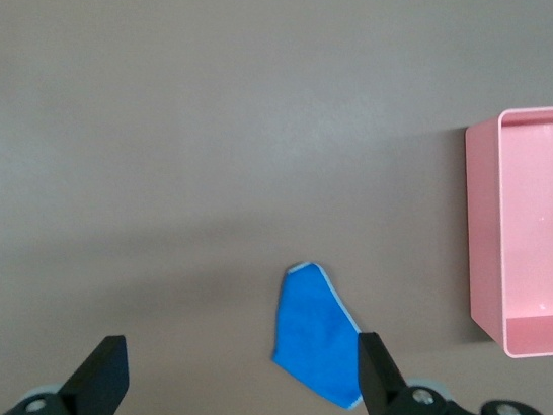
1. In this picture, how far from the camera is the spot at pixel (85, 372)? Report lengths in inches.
Roughly 4.8 in.
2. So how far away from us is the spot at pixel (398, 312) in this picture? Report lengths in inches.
24.2 in from the camera.
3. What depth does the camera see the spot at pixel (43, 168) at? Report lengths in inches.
Maybe 22.8 in.
